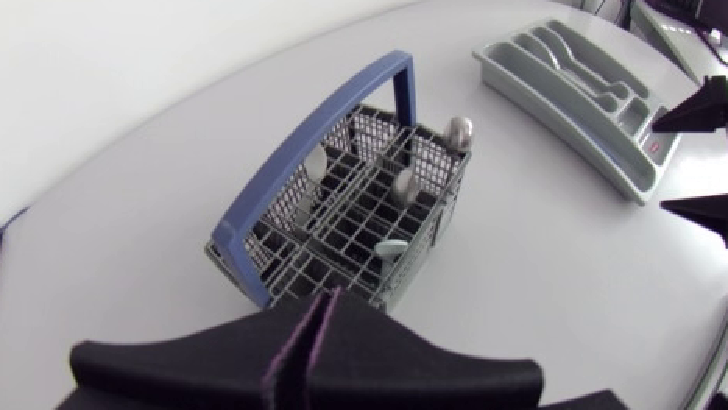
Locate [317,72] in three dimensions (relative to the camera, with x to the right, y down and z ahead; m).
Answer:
(-0.082, -0.237, 0.597)

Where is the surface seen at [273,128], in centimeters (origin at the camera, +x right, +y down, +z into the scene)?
(-13.9, -11.8, 52.4)

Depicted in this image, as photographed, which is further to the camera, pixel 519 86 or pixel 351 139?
pixel 519 86

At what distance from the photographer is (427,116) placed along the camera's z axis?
1.699 feet

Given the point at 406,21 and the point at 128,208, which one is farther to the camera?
the point at 406,21

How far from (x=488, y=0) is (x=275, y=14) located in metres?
0.530

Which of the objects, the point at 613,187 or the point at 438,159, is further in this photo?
the point at 613,187

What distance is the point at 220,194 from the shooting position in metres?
0.463

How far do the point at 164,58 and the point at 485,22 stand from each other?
0.661 m

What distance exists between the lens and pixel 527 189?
17.14 inches

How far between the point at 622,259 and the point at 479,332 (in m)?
0.227

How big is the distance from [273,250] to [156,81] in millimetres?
482

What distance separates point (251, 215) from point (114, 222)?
415mm

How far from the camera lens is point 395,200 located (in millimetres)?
289

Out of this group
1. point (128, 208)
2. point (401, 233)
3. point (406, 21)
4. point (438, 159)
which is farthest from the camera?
point (406, 21)

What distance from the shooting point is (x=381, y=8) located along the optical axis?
0.722 m

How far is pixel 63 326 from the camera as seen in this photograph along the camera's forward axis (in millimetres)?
354

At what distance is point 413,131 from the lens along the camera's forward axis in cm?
33.5

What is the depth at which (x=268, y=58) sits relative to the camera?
64.1cm

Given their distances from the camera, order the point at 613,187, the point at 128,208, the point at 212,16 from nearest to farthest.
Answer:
the point at 613,187 < the point at 128,208 < the point at 212,16

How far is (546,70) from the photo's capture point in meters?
0.496

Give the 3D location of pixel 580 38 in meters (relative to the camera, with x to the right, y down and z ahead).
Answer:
(0.444, -0.335, 0.561)

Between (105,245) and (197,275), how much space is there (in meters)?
0.187
